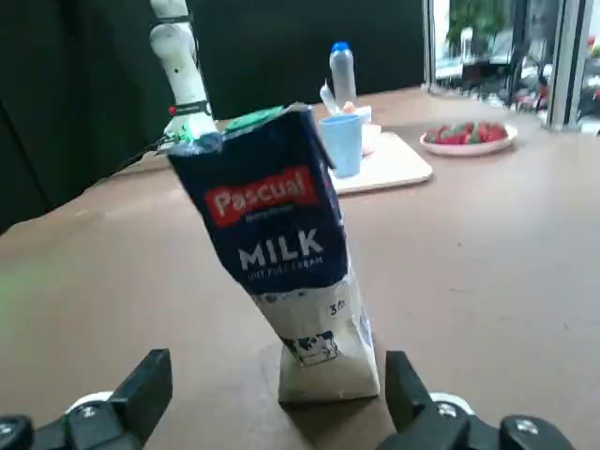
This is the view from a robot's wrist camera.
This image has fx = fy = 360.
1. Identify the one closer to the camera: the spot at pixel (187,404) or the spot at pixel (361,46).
The spot at pixel (187,404).
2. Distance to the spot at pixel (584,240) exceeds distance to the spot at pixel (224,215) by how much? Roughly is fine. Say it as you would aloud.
Twenty centimetres.
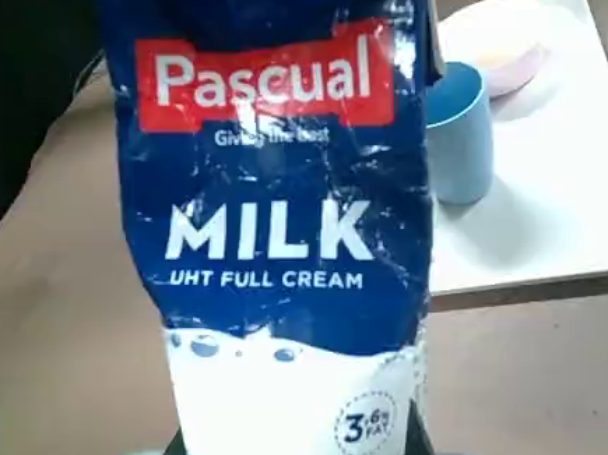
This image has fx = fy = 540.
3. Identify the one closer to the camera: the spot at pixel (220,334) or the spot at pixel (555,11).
The spot at pixel (220,334).
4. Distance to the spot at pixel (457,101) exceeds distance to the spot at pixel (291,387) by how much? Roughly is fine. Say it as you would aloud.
Thirty-three centimetres.
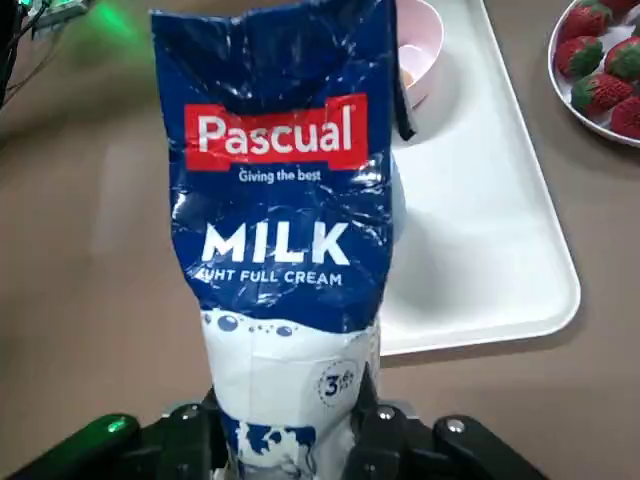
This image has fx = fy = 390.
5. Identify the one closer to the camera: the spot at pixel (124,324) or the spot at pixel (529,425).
The spot at pixel (529,425).
